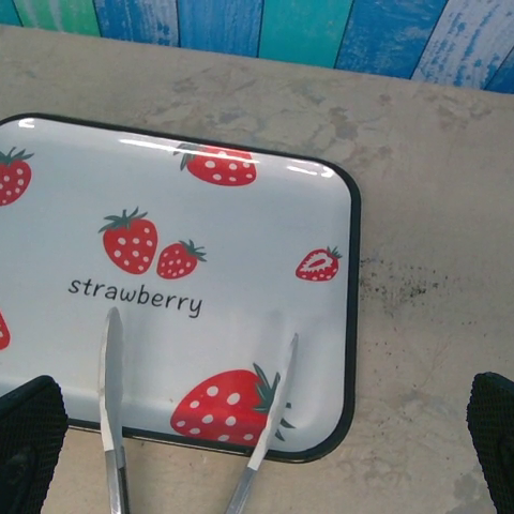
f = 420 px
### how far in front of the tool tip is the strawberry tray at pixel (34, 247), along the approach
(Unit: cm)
About 24.3 centimeters

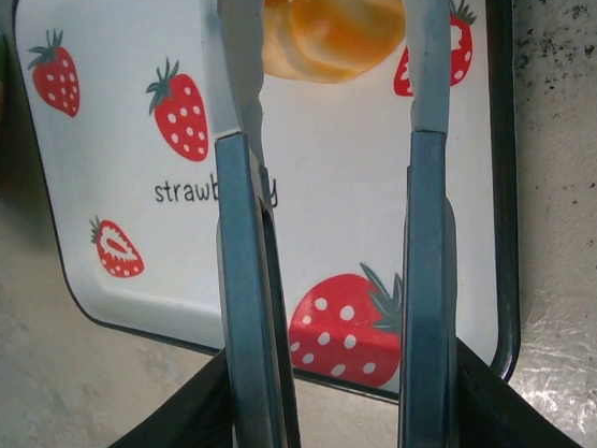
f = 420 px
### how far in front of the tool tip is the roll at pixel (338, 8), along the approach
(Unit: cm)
About 9.5 centimeters

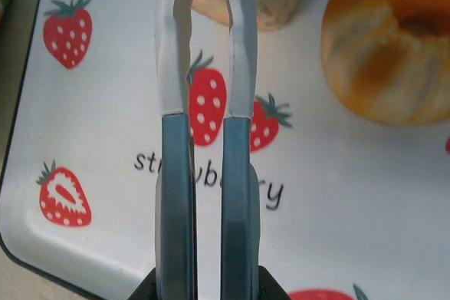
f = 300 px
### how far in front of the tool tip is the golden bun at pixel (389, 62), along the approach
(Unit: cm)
About 6.2 centimeters

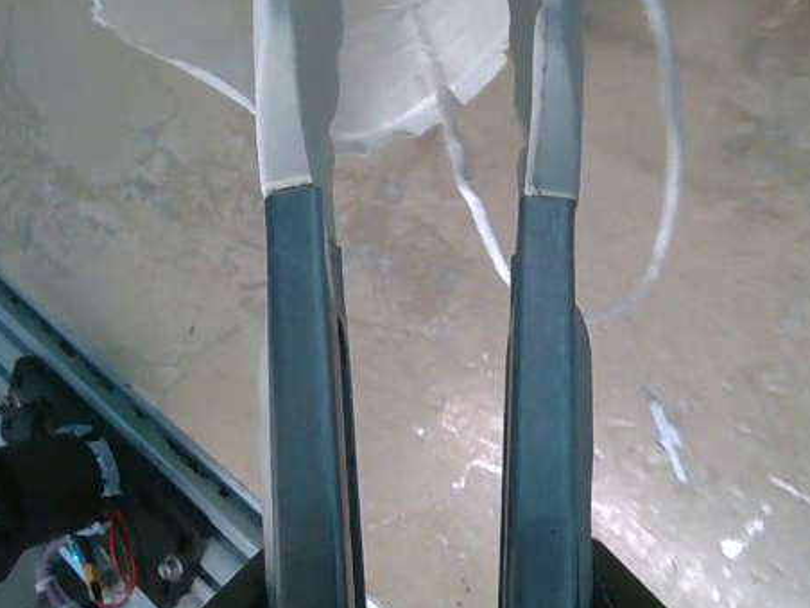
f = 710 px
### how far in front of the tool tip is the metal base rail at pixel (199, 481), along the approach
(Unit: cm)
About 25.2 centimeters

